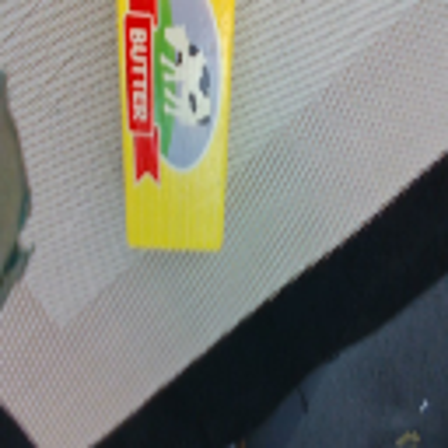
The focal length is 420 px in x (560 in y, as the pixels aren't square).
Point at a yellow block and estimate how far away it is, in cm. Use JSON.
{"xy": [176, 54], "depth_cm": 12.5}
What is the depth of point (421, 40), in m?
0.14
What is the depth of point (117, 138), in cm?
14.7
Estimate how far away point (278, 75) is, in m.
0.14
